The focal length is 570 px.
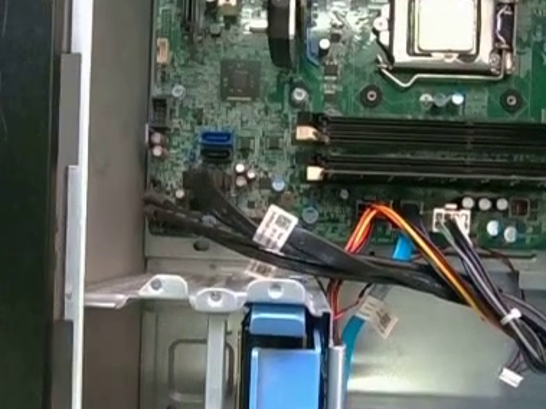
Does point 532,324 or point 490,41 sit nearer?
point 532,324

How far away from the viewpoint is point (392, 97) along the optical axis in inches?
12.32

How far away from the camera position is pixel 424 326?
0.322 m

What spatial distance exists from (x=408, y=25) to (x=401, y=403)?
209mm

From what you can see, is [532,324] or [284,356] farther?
[532,324]

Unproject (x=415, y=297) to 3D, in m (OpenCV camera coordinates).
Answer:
(0.081, 0.053, 0.323)

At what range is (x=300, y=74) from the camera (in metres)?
0.315

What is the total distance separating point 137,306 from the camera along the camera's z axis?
12.34 inches

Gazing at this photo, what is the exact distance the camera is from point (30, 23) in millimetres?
160

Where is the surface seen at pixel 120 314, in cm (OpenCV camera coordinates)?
(-7.6, 5.5, 28.0)

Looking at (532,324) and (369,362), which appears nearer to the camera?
(532,324)

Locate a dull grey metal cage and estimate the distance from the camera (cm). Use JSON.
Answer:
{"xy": [189, 379], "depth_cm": 32.0}

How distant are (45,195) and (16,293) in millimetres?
28

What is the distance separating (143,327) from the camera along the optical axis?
0.321 m

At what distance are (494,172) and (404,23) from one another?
0.092 metres

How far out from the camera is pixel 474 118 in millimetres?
310

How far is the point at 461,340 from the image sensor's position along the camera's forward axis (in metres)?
0.321

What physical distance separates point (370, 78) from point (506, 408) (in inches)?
7.91
